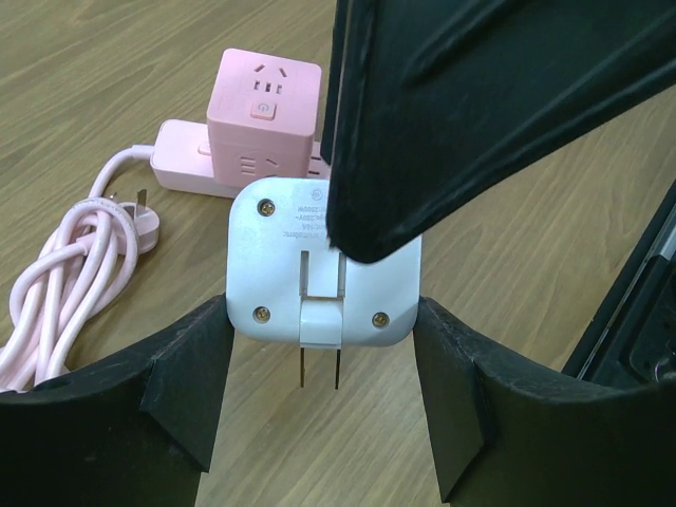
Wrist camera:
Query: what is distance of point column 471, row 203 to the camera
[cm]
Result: Depth: 33.6 cm.
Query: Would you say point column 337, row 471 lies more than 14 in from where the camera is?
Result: no
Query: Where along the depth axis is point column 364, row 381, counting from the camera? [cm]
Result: Around 27.7 cm.
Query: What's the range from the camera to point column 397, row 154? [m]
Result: About 0.073 m from the camera.
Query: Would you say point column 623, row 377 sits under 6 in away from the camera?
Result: no
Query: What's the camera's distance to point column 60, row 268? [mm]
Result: That's 239 mm.
